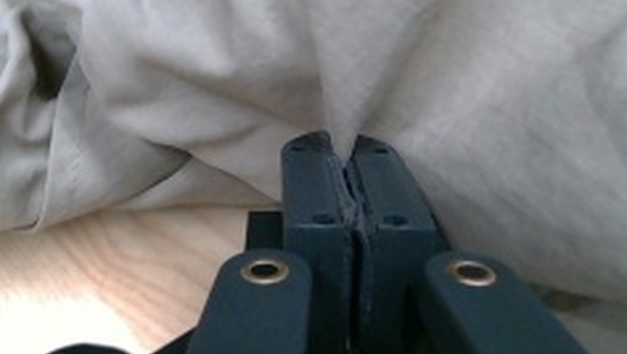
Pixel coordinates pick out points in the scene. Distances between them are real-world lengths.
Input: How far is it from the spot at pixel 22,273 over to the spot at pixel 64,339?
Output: 2.1 centimetres
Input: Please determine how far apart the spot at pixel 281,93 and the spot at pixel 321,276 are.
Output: 4.4 centimetres
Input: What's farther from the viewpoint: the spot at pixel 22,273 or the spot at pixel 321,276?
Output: the spot at pixel 22,273
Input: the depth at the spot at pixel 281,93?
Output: 11.2 centimetres
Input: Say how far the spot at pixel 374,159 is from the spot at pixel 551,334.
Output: 4.4 centimetres
